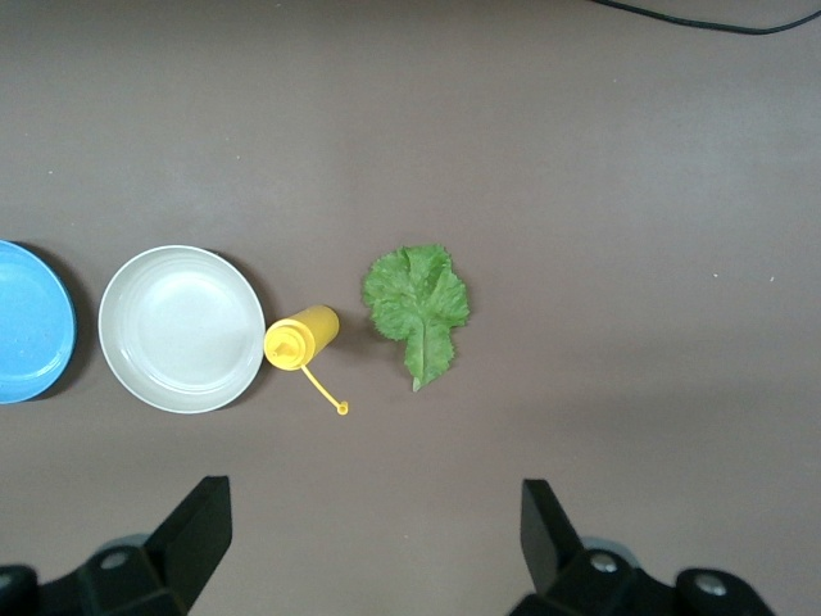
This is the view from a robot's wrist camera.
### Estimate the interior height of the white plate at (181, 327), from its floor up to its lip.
1.9cm.

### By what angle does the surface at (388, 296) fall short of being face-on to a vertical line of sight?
12 deg.

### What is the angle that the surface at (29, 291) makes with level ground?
3 deg.

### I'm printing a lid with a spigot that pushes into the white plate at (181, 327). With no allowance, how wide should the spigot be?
18.5cm.

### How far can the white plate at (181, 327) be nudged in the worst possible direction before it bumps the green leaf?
11.9cm.

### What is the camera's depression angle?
83 deg.

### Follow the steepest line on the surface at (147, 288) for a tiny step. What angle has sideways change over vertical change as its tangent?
75 deg.

